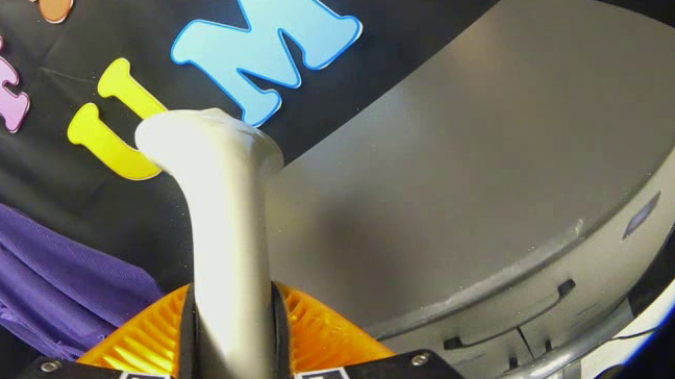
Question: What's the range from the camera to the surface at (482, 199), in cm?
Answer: 24 centimeters

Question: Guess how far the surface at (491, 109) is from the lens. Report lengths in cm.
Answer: 28 centimeters

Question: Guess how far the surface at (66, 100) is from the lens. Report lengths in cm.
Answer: 69 centimeters

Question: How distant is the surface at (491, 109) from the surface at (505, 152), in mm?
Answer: 61 millimeters

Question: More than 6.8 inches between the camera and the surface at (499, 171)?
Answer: Yes

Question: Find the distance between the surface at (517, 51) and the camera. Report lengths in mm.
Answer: 292 millimeters

